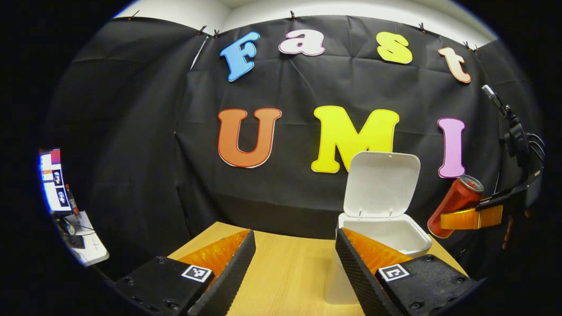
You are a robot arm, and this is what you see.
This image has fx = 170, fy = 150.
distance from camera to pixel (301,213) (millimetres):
689
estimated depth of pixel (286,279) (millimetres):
438
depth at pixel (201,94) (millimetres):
740
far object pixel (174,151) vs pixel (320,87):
pixel (174,151)
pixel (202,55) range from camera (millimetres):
729
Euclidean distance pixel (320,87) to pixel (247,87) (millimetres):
339
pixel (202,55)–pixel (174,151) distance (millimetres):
624
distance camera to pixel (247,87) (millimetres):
727
